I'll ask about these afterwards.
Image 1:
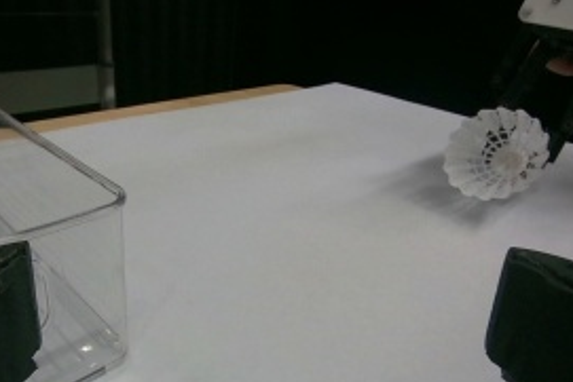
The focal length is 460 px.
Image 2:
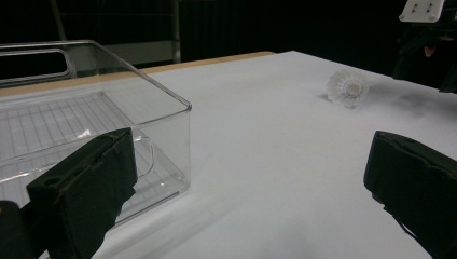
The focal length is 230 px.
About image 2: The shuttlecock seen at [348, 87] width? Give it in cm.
approx. 6.1 centimetres
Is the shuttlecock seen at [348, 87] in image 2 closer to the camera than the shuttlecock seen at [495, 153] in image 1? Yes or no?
no
